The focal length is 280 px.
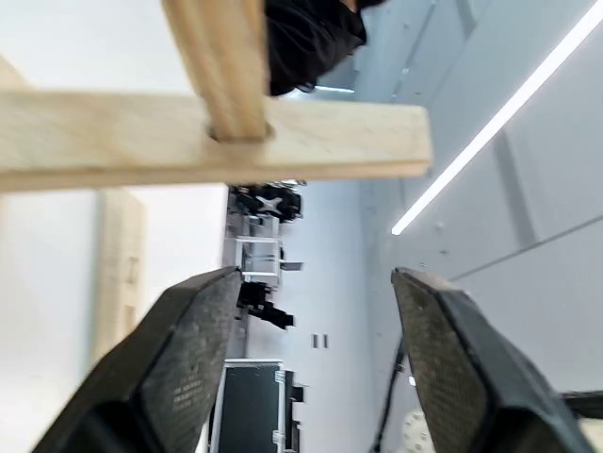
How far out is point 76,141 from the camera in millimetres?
109

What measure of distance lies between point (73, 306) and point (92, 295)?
0.078ft

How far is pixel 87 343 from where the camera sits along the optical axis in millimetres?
244

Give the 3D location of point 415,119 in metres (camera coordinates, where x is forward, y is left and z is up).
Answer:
(0.141, -0.052, 0.064)

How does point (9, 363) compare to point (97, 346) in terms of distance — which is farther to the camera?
point (97, 346)

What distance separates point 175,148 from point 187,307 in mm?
78

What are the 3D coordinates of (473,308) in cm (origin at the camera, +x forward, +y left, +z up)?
(6.7, -3.8, -1.4)

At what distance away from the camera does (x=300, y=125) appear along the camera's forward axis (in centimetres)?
12.9

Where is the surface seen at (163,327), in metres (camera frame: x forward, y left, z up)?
(0.061, 0.031, -0.017)

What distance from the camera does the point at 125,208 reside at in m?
0.30

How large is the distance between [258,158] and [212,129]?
21 mm

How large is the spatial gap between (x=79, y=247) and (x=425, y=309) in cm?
27.3

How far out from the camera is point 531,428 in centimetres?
5.0

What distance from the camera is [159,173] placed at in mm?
116

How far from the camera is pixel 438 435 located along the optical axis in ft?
0.22

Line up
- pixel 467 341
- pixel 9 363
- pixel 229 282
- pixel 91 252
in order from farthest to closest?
pixel 91 252 > pixel 9 363 > pixel 229 282 > pixel 467 341

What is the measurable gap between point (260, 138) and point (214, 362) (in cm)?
9.0

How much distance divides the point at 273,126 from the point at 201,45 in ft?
0.15

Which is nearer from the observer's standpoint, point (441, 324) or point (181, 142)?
point (441, 324)

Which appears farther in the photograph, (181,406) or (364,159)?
(364,159)

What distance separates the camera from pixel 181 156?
116 mm

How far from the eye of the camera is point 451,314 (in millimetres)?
65

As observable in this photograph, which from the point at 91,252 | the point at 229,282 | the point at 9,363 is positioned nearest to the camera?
the point at 229,282
